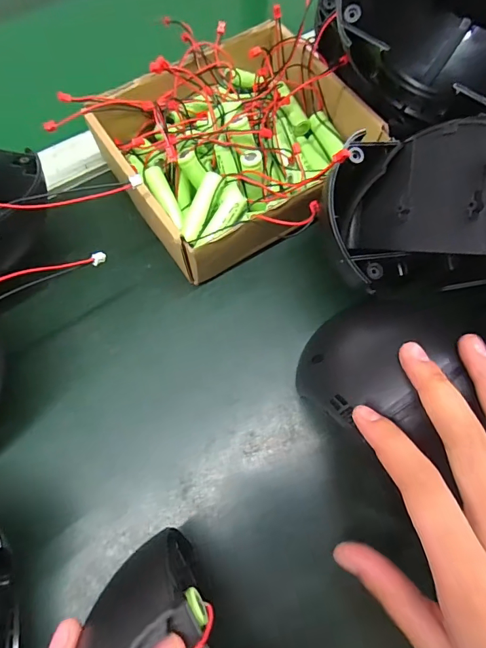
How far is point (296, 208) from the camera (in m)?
0.26
